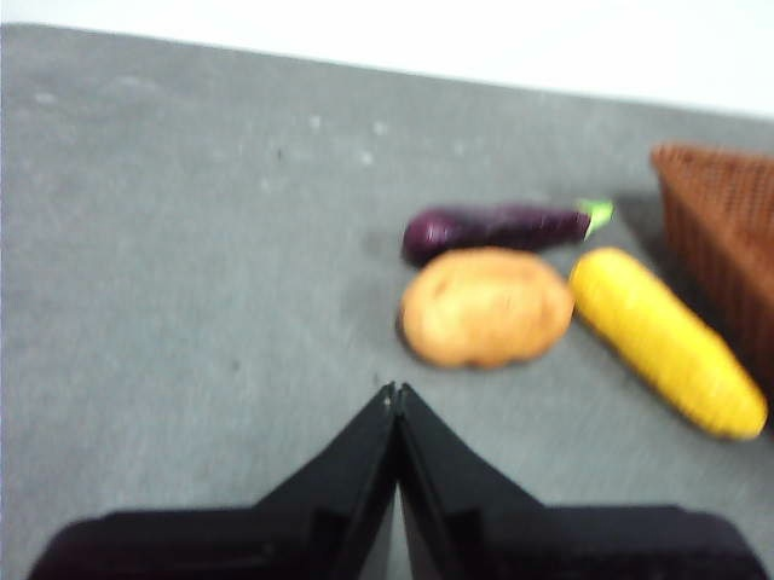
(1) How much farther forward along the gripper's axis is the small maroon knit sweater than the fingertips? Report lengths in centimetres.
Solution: Not in frame.
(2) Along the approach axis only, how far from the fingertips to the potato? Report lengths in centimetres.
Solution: About 13.8 centimeters.
